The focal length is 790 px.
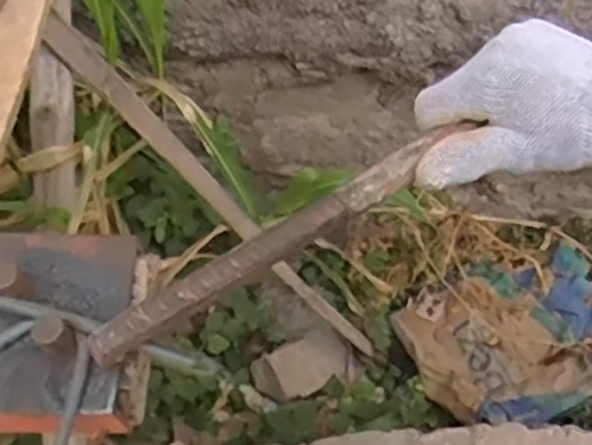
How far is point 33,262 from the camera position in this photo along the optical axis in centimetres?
44.5

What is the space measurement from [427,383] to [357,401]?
0.172m

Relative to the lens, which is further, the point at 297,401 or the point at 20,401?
the point at 297,401

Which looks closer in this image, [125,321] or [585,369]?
[125,321]

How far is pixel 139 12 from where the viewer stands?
133.4 cm

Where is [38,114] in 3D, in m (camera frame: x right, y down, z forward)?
(-0.336, -0.141, 1.046)

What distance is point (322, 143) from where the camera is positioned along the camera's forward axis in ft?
5.597

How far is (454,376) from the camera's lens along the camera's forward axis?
181.1cm

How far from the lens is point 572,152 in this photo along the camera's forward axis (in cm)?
43.5

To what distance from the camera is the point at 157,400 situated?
1.776m

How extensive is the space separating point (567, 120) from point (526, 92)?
28mm

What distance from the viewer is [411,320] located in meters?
1.942

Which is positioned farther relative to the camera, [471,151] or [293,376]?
[293,376]

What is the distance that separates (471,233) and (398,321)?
1.227ft

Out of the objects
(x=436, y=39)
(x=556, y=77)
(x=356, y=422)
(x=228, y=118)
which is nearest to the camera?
(x=556, y=77)

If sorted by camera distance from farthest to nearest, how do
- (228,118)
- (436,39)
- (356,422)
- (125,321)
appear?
(356,422) → (228,118) → (436,39) → (125,321)

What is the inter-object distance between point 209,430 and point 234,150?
652 millimetres

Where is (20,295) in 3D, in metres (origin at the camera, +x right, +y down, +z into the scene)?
(-0.143, 0.038, 0.423)

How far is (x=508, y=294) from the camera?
188.1cm

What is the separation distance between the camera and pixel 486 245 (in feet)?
5.508

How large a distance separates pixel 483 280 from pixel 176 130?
2.762 ft

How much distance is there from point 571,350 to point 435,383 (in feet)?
1.038

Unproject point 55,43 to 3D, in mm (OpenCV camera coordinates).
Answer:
(-310, -231, 1025)
